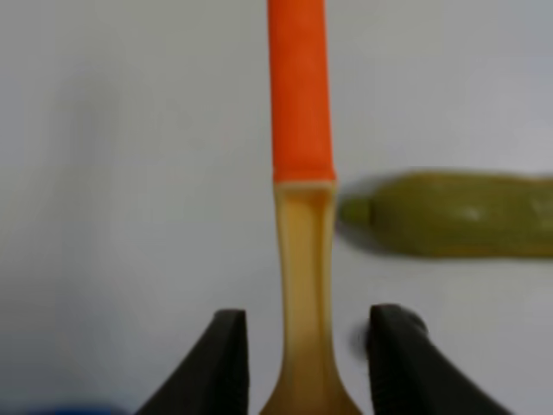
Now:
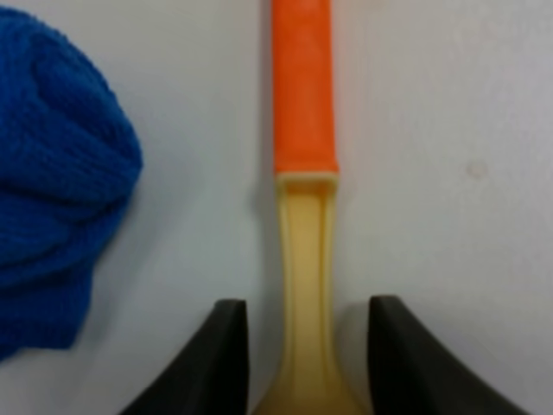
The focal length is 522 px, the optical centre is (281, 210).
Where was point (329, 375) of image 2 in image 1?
moved
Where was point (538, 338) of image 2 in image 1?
out of view
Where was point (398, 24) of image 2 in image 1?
out of view
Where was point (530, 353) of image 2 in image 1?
out of view
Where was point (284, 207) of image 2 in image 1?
moved
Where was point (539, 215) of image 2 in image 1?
out of view
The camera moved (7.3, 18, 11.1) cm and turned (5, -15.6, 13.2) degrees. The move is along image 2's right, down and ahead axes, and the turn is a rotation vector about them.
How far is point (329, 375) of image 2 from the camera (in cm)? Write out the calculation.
Match in image 1: it moved, so can't triangulate
Depth ≈ 11.3 cm
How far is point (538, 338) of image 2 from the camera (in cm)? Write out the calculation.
Match in image 1: out of view, so can't triangulate
Depth ≈ 11.6 cm
